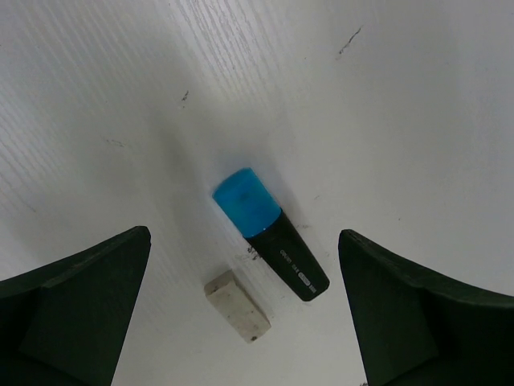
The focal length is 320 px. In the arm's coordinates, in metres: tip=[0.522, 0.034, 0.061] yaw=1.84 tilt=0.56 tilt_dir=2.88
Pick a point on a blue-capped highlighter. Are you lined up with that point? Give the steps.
Blue-capped highlighter: at (242, 195)
Spot straight below the gripper: (231, 214)
Offset right in the image: about 0.006 m
Offset up in the image: about 0.011 m
Image right, in the arm's axes = (cos(yaw), sin(yaw)) = (cos(1.84), sin(1.84)) = (-0.266, 0.964)
Image up, in the arm's axes = (-sin(yaw), cos(yaw)) = (-0.964, -0.266)
Move = offset right * image right + offset up * image up = 0.006 * (-0.266, 0.964) + 0.011 * (-0.964, -0.266) = (-0.012, 0.003) m
Target = tip + move = (0.522, 0.034) + (-0.012, 0.003) = (0.510, 0.037) m
Length of the move = sqrt((-0.012)^2 + 0.003^2) = 0.012 m
Lined up (within 0.02 m)? 0.012 < 0.02, so yes
